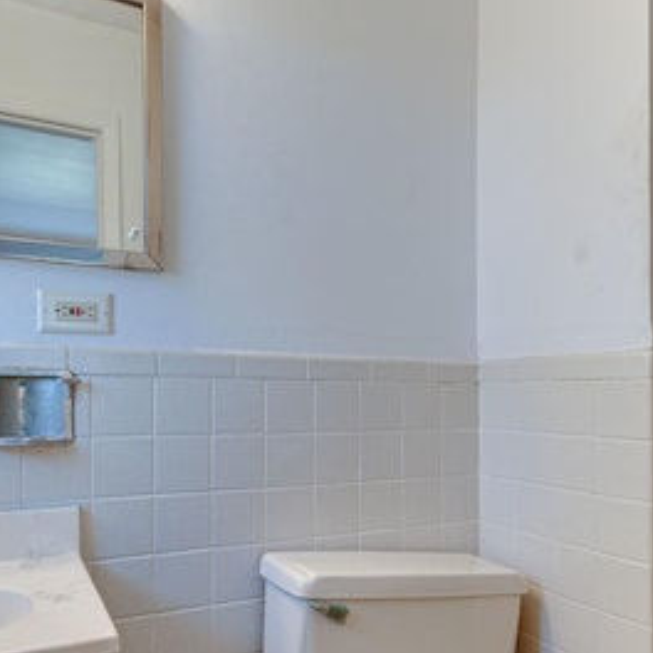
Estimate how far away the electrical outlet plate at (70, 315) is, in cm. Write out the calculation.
Edges: (36, 312), (113, 313)
Physical span ~ 13.0 cm
Span in pixels = sqrt((113 - 36)**2 + (313 - 312)**2) = 77 px
Focal length ~ 630 px
Depth = focal length * physical span / span in pixels = 630 * 13.0 / 77 = 106.4 cm
